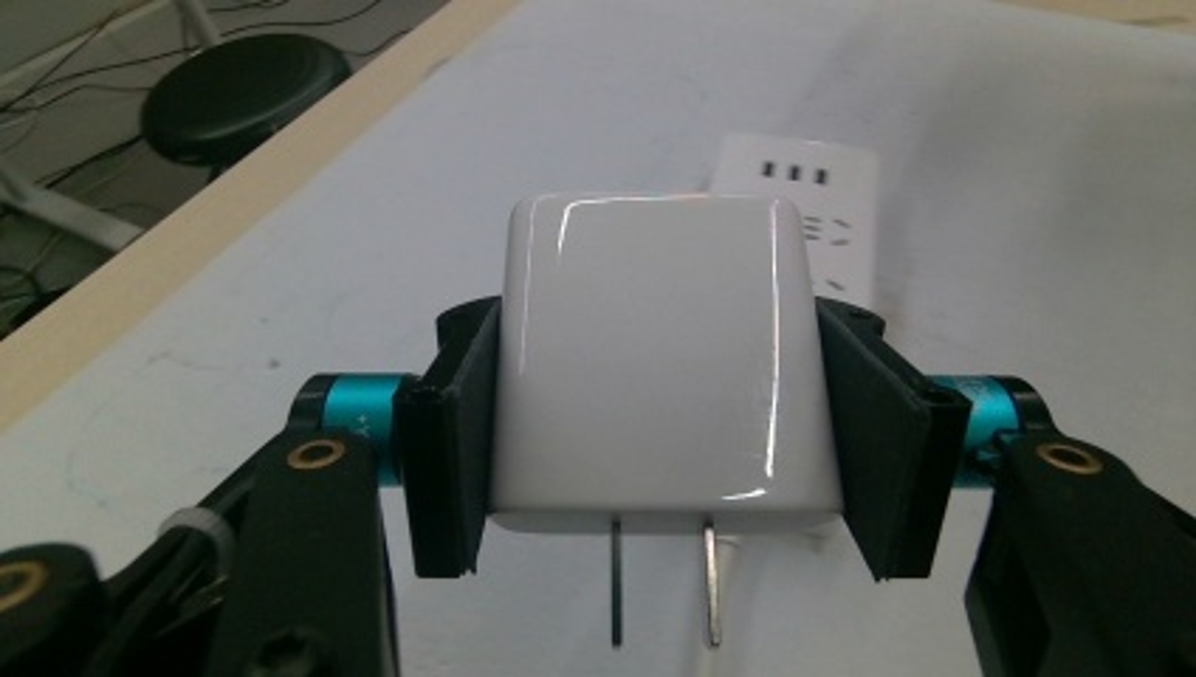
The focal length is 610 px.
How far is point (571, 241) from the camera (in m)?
0.102
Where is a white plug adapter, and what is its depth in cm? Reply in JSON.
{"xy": [661, 424], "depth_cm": 8.9}
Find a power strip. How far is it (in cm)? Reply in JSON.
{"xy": [819, 176], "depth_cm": 33.2}
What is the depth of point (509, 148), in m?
0.410
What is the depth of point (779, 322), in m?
0.095
